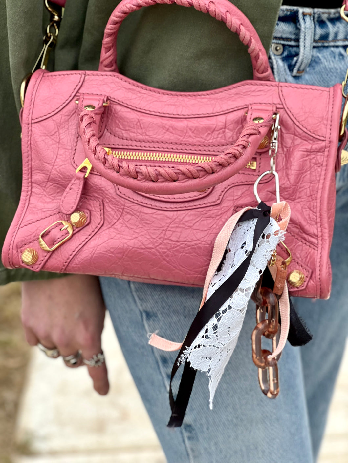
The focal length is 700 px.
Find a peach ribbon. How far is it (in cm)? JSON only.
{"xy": [215, 263], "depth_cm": 52.3}
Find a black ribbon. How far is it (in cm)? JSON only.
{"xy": [209, 313], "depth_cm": 50.8}
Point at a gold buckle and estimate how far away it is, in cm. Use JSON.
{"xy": [58, 244], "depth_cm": 55.1}
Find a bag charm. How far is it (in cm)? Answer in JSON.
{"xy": [234, 296], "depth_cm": 50.5}
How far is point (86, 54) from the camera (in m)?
0.57
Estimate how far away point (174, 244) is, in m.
0.54
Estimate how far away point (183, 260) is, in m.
0.54
